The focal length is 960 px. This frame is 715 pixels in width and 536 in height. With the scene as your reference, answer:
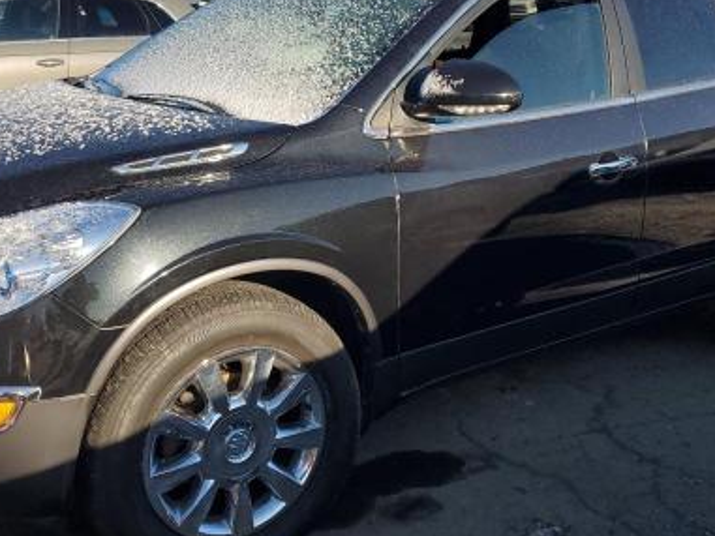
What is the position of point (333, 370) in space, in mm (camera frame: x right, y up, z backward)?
(-73, -300, -2864)

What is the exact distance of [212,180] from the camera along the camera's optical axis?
265cm

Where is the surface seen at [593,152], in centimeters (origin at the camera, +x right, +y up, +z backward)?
(84, 41, -344)

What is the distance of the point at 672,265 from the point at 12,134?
2537mm

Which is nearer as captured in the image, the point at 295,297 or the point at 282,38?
the point at 295,297

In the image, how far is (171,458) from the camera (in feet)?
8.80

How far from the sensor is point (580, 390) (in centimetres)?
418

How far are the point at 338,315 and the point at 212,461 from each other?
0.58 meters

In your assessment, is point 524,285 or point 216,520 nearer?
point 216,520

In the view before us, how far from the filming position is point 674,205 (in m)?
3.77

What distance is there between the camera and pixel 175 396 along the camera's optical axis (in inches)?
102

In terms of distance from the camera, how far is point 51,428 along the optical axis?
2.41 m

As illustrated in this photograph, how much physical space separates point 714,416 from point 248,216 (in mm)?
2310

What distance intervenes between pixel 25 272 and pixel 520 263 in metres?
1.68

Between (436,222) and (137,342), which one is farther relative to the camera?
(436,222)

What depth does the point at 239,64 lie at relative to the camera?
3.43 metres

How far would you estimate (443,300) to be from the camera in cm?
315

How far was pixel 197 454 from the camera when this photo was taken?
2685 millimetres

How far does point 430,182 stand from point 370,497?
42.5 inches

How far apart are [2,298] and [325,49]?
1.44 metres

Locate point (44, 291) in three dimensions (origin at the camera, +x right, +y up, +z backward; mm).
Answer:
(-770, -57, -2358)

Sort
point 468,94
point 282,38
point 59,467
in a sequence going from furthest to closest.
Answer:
point 282,38
point 468,94
point 59,467

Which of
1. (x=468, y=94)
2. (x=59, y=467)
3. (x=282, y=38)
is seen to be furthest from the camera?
(x=282, y=38)
